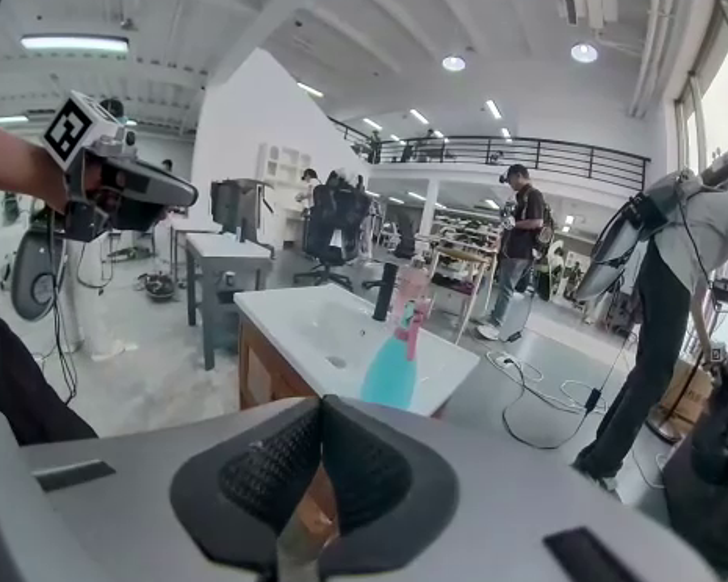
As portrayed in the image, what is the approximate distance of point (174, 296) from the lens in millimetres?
2117

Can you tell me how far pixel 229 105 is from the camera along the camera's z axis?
2.591m

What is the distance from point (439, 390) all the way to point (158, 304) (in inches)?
104.21

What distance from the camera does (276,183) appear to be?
4017 millimetres

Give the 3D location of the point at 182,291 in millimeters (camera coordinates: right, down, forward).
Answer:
(-2097, 31, 2260)

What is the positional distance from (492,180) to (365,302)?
257.63 inches

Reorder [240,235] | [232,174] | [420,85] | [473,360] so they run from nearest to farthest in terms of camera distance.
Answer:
[473,360] → [240,235] → [232,174] → [420,85]

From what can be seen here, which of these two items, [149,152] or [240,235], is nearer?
[240,235]

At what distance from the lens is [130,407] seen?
83.9cm

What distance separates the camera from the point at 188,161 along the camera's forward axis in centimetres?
438.0

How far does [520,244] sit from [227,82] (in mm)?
4270

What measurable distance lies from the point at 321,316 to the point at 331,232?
1.546 m

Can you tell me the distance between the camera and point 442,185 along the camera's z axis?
22.257ft

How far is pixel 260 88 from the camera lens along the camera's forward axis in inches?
117.88

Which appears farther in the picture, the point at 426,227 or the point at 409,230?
the point at 426,227

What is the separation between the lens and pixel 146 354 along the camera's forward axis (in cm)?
123.2

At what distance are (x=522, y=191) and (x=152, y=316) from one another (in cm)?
358.9

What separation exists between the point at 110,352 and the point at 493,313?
3.333 metres

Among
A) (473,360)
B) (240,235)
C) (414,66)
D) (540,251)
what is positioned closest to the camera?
(473,360)

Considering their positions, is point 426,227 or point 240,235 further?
point 426,227

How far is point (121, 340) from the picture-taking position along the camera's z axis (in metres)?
1.239

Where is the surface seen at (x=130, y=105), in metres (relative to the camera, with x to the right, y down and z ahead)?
(-4.539, -3.803, 2.533)

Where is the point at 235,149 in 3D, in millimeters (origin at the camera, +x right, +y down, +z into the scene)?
(-2004, -2311, 3081)
